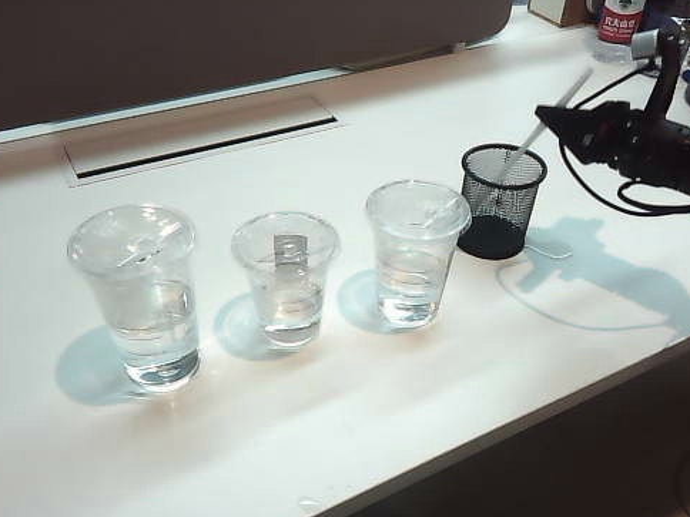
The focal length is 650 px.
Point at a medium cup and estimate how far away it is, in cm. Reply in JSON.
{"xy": [131, 251], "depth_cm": 50.4}
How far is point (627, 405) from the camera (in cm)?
144.0
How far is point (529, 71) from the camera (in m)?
1.128
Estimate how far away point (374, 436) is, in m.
0.553
